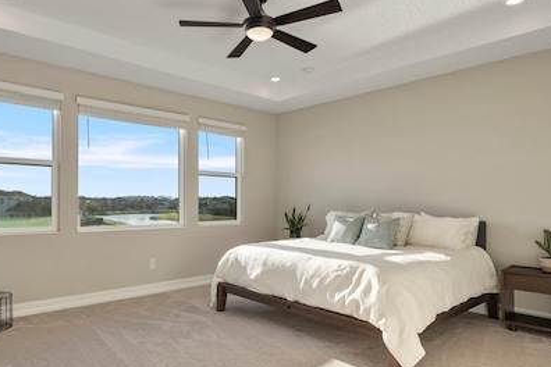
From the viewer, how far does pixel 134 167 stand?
4563 mm

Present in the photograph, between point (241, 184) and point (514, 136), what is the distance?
319 cm

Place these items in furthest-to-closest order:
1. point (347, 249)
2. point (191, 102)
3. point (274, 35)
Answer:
point (191, 102), point (347, 249), point (274, 35)

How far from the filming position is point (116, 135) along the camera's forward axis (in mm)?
4386

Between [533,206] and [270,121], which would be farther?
[270,121]

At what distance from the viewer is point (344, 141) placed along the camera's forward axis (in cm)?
546

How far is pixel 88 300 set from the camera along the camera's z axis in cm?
393

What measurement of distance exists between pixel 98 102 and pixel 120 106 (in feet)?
0.83

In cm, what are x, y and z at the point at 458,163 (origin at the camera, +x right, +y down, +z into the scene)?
(187, -20, 450)

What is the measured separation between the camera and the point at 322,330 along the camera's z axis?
11.3 feet

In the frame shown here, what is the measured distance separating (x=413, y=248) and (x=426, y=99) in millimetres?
1715

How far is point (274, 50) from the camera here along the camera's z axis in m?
4.24

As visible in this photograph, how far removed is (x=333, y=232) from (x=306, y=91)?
1869mm

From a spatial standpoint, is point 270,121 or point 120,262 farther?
point 270,121

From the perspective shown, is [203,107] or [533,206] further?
[203,107]

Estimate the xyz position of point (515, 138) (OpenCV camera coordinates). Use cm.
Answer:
(222, -42, 414)

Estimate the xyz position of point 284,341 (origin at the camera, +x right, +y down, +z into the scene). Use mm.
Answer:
(58, 1242, 3148)

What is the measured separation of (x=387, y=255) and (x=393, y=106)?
215 cm

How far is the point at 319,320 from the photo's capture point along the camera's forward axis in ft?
10.8

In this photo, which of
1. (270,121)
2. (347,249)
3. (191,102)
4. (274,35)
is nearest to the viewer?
(274,35)

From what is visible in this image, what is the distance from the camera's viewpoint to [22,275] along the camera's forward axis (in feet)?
11.6

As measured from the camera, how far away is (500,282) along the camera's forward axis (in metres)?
4.09

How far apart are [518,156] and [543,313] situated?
4.72 ft
